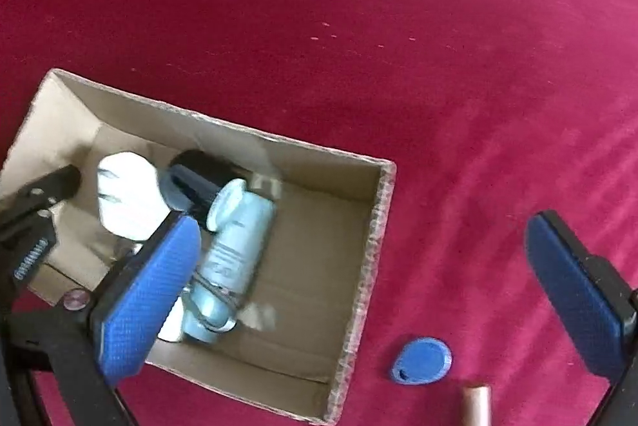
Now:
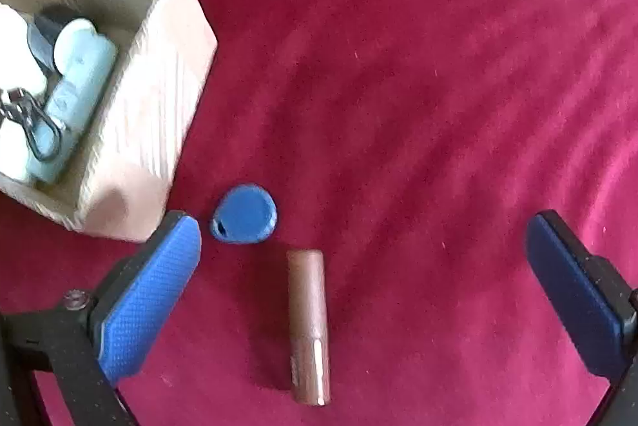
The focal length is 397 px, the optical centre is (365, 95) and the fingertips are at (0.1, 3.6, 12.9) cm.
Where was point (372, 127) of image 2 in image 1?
[523, 277]
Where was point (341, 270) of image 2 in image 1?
[498, 394]
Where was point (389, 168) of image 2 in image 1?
[535, 310]
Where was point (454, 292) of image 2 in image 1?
[580, 395]
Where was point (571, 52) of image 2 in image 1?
out of view
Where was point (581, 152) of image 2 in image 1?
out of view
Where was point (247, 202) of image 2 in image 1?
[423, 352]
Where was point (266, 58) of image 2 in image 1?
[428, 221]
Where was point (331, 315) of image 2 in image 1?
out of view
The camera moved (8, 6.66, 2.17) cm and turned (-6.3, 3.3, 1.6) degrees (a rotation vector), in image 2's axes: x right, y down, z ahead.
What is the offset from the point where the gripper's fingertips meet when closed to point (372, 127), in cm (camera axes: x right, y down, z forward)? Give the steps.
Match in image 1: (523, 277)
Lens distortion: too large to triangulate
Depth: about 19.4 cm
Right of the camera = (x - centre x) * depth / focal length = (372 - 365) * 19.4 / 397 = 0.3 cm
Down from the camera = (y - centre y) * depth / focal length = (127 - 95) * 19.4 / 397 = 1.6 cm
Offset = (right, down, depth) - fingertips = (0.3, 1.6, 19.4) - (0.1, 3.6, 12.9) = (0.2, -2.0, 6.5) cm
If I closed now, would that point be between the fingertips? no
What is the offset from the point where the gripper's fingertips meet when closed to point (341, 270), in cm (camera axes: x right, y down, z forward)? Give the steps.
Match in image 1: (498, 394)
Lens distortion: too large to triangulate
Depth: about 16.7 cm
Right of the camera: about -1.1 cm
Down from the camera: about 7.9 cm
Offset = (right, down, depth) - fingertips = (-1.1, 7.9, 16.7) - (0.1, 3.6, 12.9) = (-1.2, 4.3, 3.8) cm
If I closed now, would that point be between the fingertips? no
